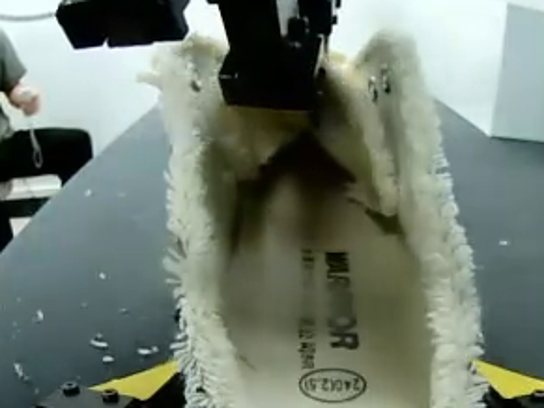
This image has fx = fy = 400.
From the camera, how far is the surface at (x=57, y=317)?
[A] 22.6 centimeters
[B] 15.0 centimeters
B
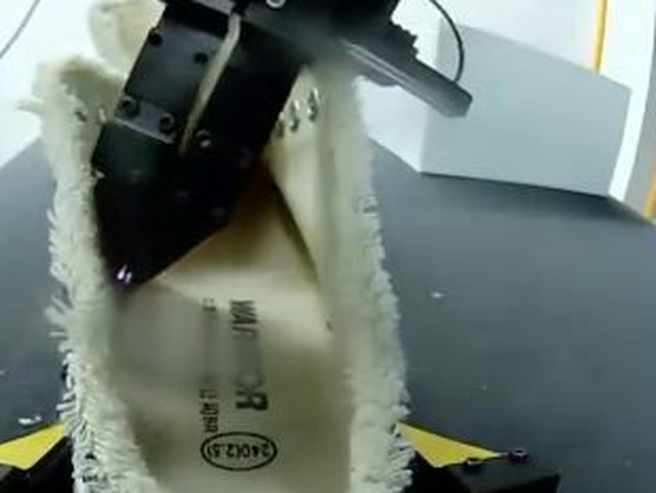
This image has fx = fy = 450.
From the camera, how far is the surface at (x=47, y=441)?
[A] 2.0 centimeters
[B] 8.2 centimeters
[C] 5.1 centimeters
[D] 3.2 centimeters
B
